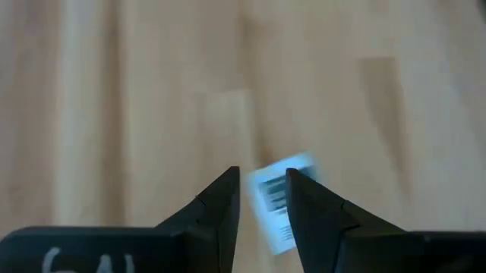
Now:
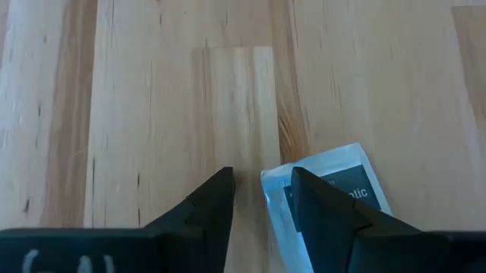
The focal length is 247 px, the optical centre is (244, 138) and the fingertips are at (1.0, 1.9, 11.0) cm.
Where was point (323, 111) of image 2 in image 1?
[282, 134]
